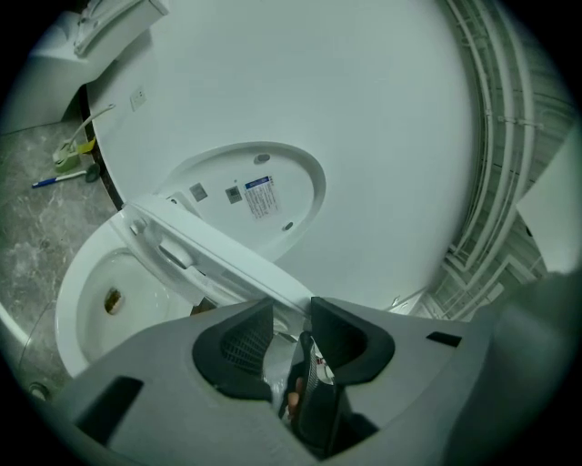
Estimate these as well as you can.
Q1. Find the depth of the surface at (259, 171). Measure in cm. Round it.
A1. Maybe 40 cm.

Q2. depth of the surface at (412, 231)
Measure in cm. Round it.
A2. It's 78 cm away.

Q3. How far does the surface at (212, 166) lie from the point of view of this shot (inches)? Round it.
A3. It's roughly 13 in from the lens.

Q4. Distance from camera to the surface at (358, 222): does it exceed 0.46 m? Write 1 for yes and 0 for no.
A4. 1

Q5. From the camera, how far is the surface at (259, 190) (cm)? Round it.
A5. About 43 cm.

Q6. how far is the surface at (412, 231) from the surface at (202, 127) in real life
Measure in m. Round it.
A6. 1.26 m or so.

